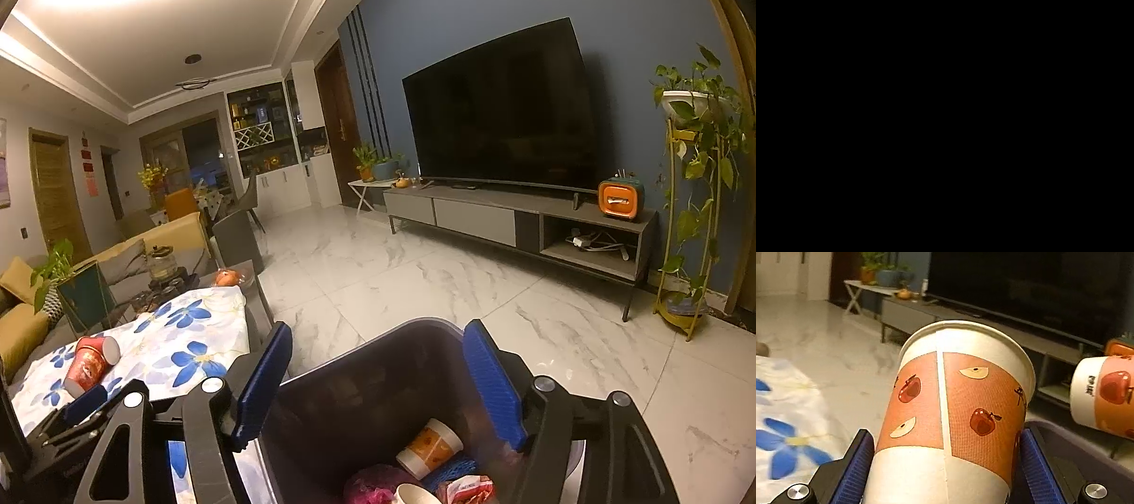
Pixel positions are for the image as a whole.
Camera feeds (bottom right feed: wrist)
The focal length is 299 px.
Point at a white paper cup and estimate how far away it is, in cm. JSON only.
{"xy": [952, 435], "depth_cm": 9.4}
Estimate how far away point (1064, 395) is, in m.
1.38
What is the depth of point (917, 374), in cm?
11.5
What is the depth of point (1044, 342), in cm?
156.6
